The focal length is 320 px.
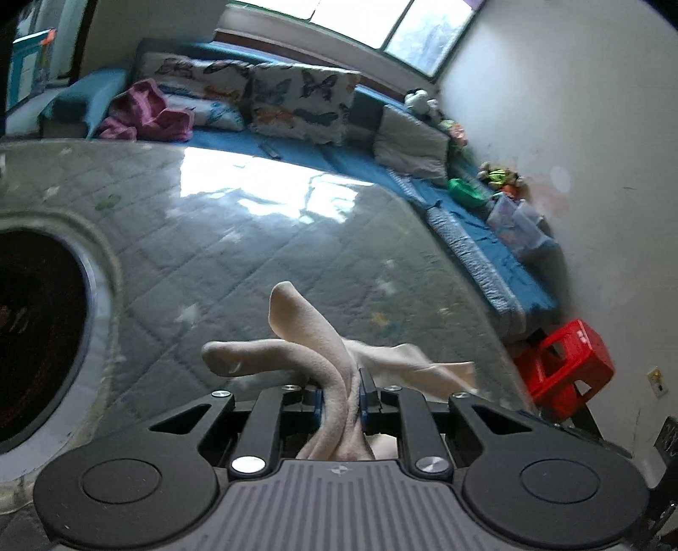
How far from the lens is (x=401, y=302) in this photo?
15.33 inches

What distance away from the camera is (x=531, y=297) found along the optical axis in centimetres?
143.3

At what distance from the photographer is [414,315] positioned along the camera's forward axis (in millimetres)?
383

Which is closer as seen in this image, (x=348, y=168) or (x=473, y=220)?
(x=348, y=168)

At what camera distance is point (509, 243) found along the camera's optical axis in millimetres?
1742

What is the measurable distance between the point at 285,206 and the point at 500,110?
2438mm

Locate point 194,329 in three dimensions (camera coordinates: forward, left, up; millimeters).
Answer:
(240, 118, -25)

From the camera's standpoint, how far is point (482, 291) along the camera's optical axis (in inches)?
54.55

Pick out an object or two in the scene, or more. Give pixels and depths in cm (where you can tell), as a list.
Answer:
- blue sofa (487, 250): 155.8 cm
- red stool (564, 369): 111.3 cm
- grey quilted table (263, 237): 35.7 cm
- cream-coloured garment (314, 339)

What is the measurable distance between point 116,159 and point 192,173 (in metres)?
0.12

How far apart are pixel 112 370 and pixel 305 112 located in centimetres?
172.4

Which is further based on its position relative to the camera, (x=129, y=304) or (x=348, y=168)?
(x=348, y=168)

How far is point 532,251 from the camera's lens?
163.0cm

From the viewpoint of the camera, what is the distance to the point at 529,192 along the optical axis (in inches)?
71.81

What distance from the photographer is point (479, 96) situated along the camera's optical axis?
6.764 feet

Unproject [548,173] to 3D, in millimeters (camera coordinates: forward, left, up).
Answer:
(1680, -1437, 863)

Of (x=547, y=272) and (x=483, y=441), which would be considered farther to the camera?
(x=547, y=272)

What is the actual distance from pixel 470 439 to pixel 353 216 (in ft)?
1.46
